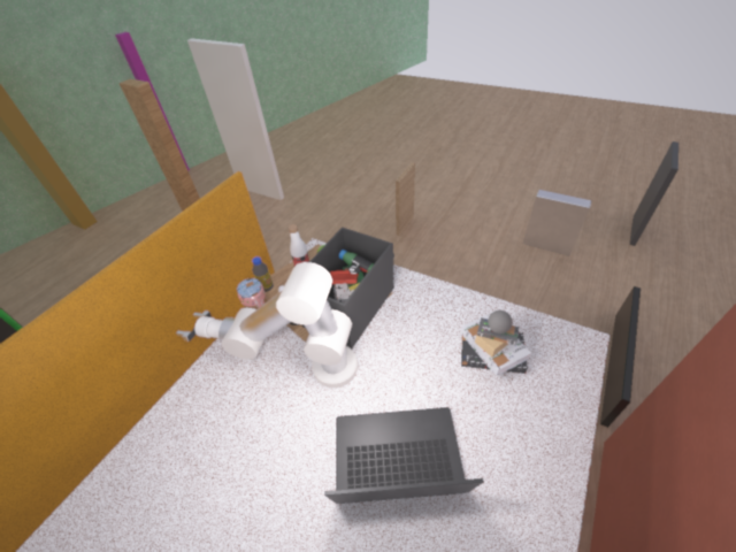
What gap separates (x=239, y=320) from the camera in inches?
45.35

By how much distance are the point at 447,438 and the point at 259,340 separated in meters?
0.593

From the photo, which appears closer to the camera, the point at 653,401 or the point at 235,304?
the point at 653,401

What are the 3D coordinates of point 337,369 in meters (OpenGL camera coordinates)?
(-0.090, -0.277, -1.151)

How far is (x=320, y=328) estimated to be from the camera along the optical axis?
3.313ft

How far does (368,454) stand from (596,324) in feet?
6.152

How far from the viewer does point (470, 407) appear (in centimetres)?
110.1

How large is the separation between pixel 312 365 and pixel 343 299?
0.228 metres

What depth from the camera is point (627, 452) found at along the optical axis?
1.520 metres

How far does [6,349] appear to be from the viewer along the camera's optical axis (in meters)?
1.058

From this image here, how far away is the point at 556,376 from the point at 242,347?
3.038 feet

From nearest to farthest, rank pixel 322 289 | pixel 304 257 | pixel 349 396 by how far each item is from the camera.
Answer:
pixel 322 289 → pixel 349 396 → pixel 304 257

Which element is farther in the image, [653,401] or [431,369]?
[653,401]

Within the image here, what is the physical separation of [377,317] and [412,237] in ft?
5.590

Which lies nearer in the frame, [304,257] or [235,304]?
[304,257]

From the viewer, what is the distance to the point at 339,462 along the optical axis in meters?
1.008

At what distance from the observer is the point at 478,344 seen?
116.2 cm

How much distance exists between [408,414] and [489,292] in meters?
1.620

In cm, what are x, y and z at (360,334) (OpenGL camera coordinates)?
(-2.5, -19.1, -128.2)

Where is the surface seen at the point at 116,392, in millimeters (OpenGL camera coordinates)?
(-911, -423, -1411)

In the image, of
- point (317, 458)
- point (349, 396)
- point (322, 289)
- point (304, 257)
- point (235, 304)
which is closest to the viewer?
point (322, 289)

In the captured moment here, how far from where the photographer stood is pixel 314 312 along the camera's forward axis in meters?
0.926

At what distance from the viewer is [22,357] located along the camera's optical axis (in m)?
1.100
